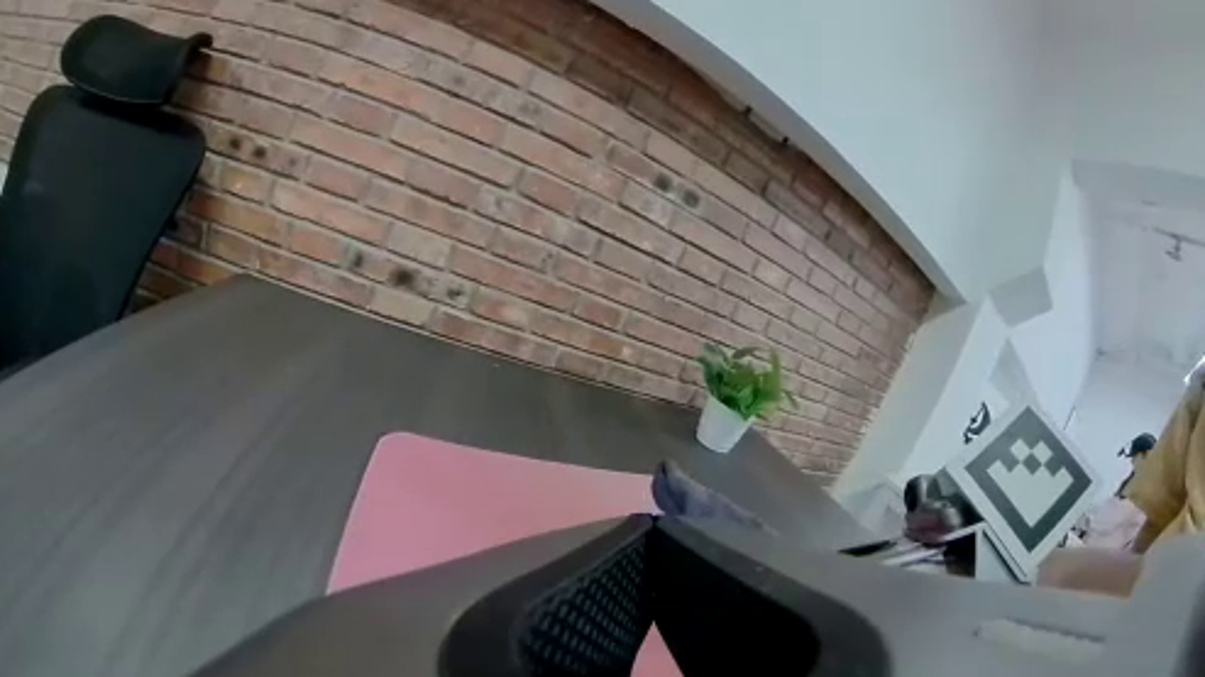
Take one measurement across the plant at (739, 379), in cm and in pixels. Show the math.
Real size ~ 14.8 cm
Endpoints: (710, 389), (780, 367)
Size in the image = sqrt((780 - 710)**2 + (389 - 367)**2) = 73 px
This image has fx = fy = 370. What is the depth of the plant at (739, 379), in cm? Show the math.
Distance = focal length * real size / size in the image = 370 * 14.8 / 73 = 75.0 cm
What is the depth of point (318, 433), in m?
0.289
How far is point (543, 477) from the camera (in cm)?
41.2
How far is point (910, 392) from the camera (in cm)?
118.6
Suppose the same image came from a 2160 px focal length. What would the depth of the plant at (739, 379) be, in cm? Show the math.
Distance = focal length * real size / size in the image = 2160 * 14.8 / 73 = 437.9 cm
